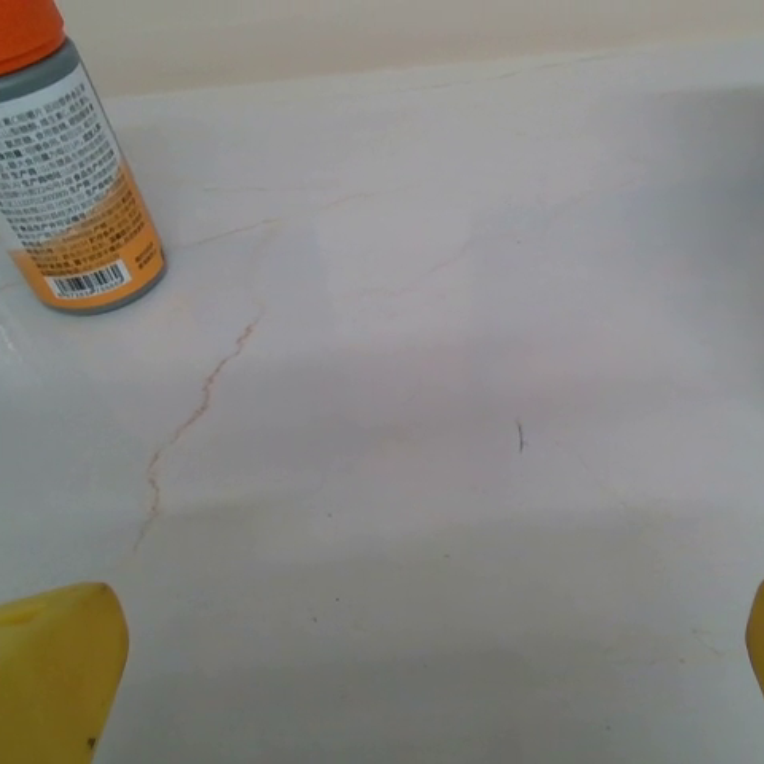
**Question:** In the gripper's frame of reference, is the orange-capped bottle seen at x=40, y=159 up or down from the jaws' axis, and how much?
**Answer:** The up/down offset of the orange-capped bottle seen at x=40, y=159 from the tool axis, in the gripper's own frame, is 2.0 in up.

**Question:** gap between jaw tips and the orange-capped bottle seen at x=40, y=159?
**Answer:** Measured from the fingertips, the orange-capped bottle seen at x=40, y=159 is 7.5 in away.

